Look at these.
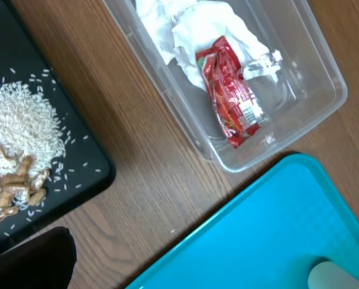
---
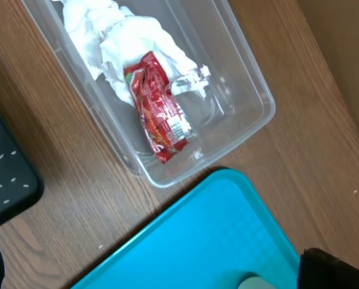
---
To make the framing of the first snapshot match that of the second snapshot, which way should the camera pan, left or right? right
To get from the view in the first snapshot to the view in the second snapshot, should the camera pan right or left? right
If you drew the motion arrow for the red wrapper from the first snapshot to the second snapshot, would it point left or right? left
